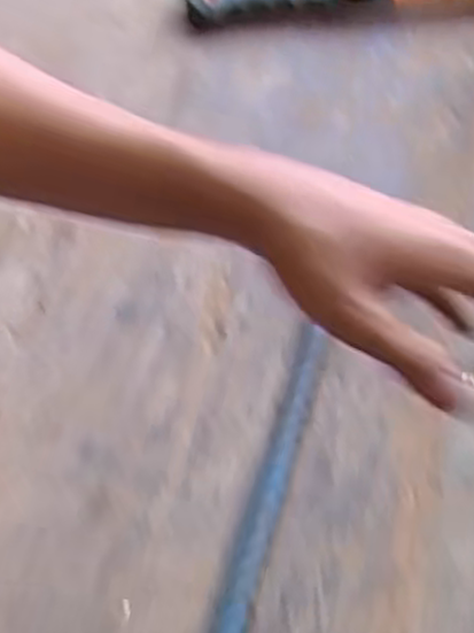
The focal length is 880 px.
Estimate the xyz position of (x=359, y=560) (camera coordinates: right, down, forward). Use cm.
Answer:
(7.6, 14.6, 55.2)

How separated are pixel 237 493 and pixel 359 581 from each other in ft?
0.298

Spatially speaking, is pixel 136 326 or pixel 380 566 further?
pixel 136 326

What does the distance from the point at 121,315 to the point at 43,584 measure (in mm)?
181

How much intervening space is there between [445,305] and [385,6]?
0.433 meters

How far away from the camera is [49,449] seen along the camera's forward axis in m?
0.595

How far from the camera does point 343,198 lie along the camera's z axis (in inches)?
13.98

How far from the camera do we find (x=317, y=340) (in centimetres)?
60.8

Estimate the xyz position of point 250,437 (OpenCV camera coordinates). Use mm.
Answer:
(10, 77, 590)

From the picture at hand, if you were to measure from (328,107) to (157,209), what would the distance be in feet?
1.244

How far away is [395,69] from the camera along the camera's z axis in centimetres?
72.3

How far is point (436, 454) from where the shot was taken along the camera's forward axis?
1.879ft

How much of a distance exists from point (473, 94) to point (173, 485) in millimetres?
395

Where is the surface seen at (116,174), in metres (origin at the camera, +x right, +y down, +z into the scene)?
(-0.049, -0.059, 0.364)

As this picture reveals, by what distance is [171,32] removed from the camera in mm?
780

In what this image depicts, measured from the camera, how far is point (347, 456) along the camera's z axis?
579 millimetres

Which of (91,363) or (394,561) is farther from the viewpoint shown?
(91,363)

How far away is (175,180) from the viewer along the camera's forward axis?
36.1cm

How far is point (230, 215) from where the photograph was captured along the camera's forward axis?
363 millimetres

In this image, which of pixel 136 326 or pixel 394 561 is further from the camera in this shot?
pixel 136 326

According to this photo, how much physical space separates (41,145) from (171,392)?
0.278 metres
